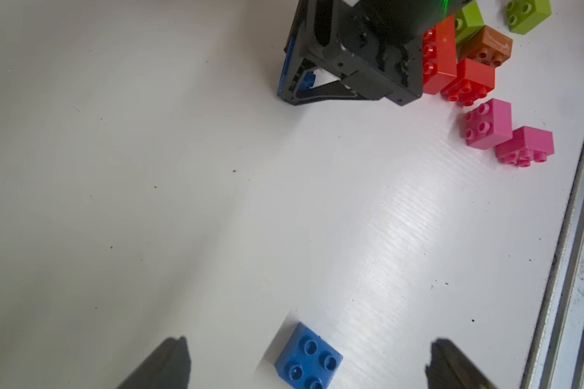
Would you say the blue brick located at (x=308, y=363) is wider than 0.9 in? Yes.
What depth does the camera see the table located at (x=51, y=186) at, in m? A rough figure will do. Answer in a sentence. In camera coordinates, the table located at (x=51, y=186) has a depth of 0.21 m.
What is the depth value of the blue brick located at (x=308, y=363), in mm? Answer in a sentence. From where the picture was taken, the blue brick located at (x=308, y=363) is about 207 mm away.
